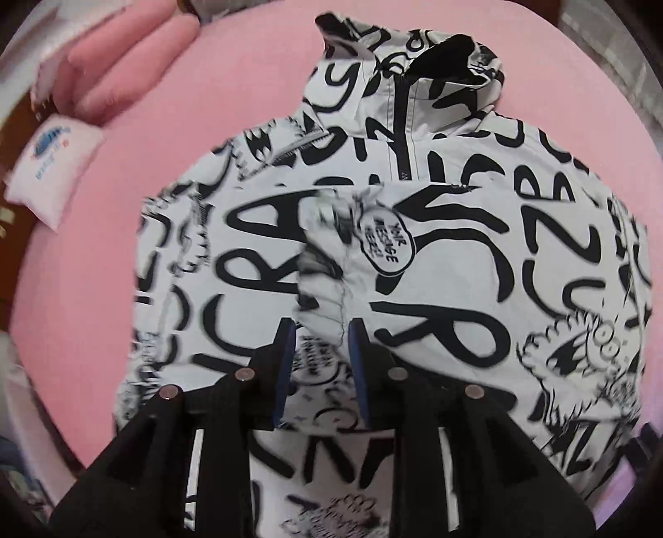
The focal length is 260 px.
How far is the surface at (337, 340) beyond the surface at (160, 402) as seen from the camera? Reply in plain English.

My estimate is 0.127 metres.

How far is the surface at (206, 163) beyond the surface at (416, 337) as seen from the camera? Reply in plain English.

My estimate is 0.131 metres.

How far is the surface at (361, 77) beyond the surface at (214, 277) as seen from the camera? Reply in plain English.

My estimate is 0.040 metres.

